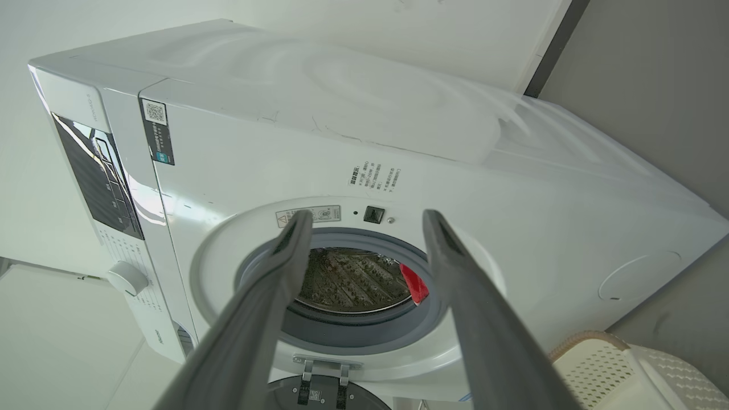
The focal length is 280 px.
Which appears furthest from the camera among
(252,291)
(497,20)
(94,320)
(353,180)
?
(94,320)

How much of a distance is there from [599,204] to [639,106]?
38.1cm

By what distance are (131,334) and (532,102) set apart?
1.57 meters

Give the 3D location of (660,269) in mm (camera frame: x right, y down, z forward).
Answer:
(422, 99, 374)

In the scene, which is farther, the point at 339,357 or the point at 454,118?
the point at 339,357

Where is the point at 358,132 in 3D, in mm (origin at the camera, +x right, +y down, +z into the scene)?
(-5, -68, 282)

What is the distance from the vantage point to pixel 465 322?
2.83 inches

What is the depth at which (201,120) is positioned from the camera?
0.26 m

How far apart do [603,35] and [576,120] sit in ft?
0.72

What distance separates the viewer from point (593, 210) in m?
0.31

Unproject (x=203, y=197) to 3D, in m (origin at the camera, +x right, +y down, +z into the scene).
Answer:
(-0.182, -0.003, 0.315)

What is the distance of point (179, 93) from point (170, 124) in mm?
31

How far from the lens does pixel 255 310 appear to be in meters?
0.07

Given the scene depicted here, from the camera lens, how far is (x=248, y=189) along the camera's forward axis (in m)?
0.30

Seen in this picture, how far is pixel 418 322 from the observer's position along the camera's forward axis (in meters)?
0.51

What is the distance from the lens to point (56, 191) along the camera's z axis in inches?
35.99

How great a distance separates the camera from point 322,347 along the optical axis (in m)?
0.56

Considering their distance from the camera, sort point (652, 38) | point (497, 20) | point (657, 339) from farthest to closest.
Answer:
point (497, 20), point (652, 38), point (657, 339)

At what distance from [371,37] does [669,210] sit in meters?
0.71

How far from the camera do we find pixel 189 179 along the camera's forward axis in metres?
0.30

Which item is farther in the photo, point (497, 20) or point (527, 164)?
point (497, 20)

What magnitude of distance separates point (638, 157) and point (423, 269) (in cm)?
46.1

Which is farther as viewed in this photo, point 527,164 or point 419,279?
point 419,279
